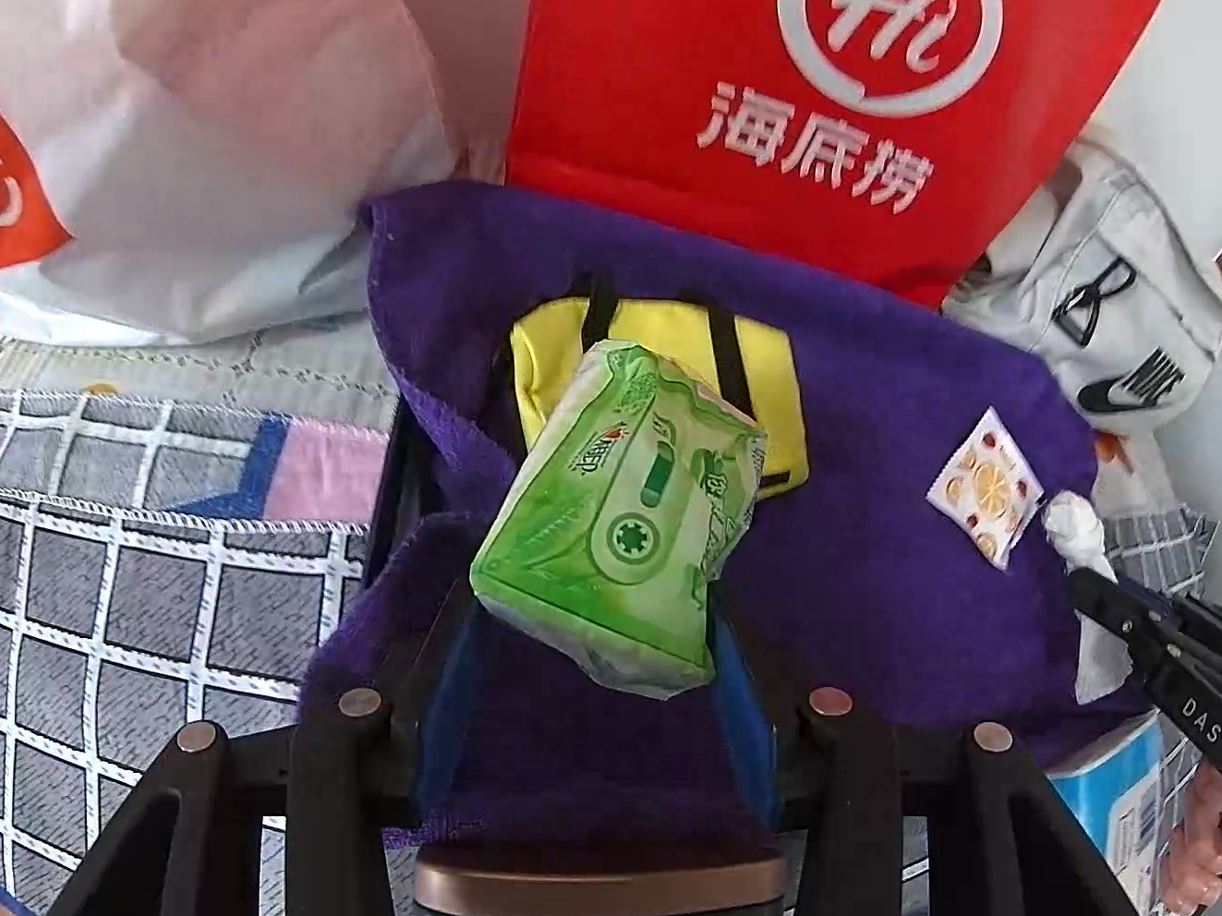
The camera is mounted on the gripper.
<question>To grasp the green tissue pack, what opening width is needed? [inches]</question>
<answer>1.9</answer>
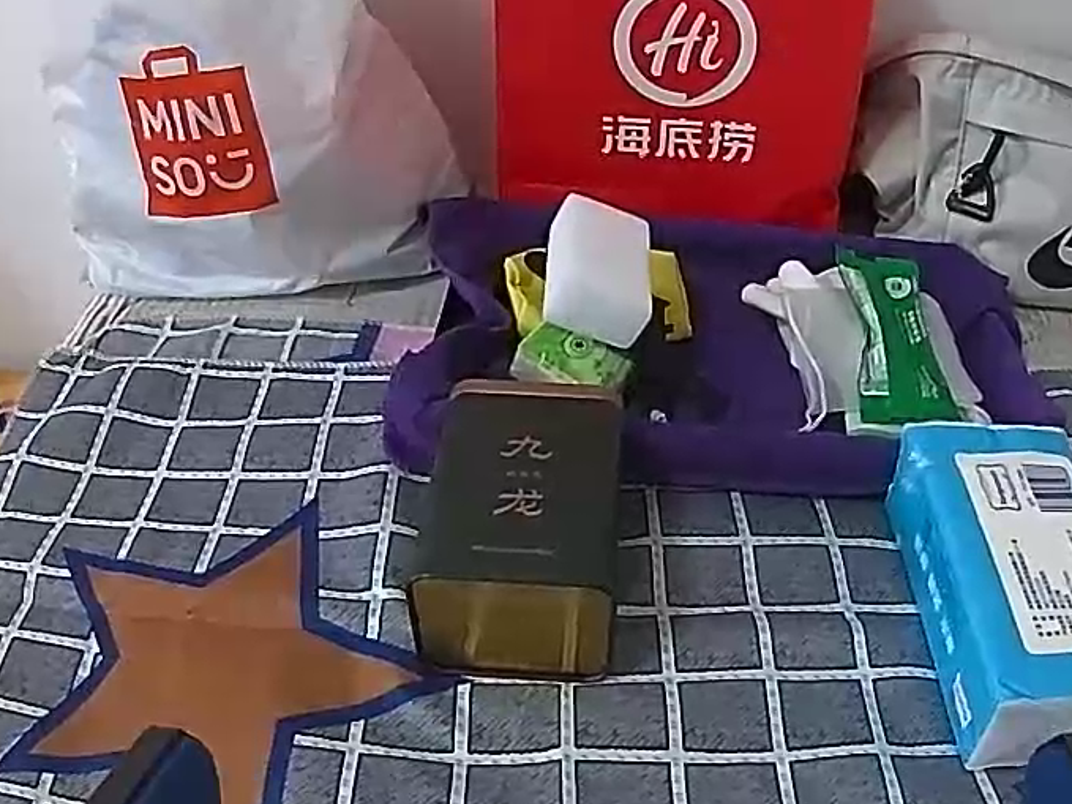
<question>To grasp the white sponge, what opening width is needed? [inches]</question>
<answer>2.1</answer>
